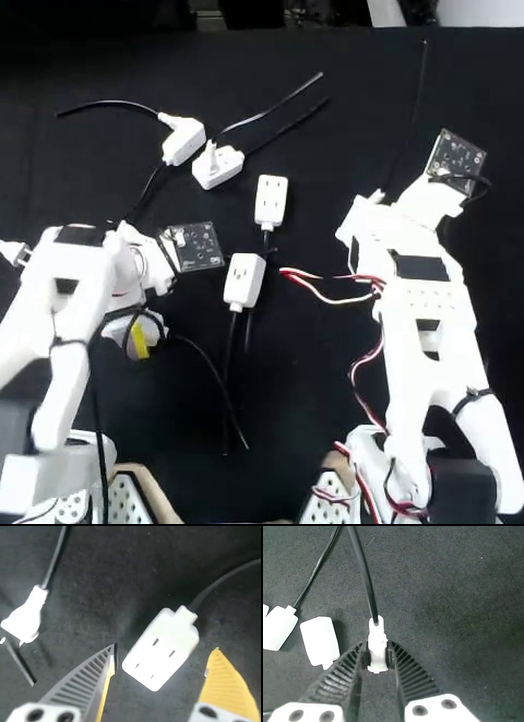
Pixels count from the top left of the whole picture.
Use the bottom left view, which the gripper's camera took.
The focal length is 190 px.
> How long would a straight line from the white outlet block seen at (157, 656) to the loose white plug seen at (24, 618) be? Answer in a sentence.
The Euclidean distance from the white outlet block seen at (157, 656) to the loose white plug seen at (24, 618) measures 10 cm.
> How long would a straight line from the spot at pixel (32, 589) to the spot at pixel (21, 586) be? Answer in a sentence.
The Euclidean distance from the spot at pixel (32, 589) to the spot at pixel (21, 586) measures 1 cm.
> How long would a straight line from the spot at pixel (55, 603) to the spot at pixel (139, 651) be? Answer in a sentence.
The Euclidean distance from the spot at pixel (55, 603) to the spot at pixel (139, 651) measures 7 cm.
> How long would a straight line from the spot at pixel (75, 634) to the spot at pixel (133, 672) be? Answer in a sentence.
The Euclidean distance from the spot at pixel (75, 634) to the spot at pixel (133, 672) measures 5 cm.
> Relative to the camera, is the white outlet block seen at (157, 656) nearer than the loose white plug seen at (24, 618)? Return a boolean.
True
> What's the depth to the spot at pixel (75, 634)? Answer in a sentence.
In camera coordinates, the spot at pixel (75, 634) has a depth of 15 cm.
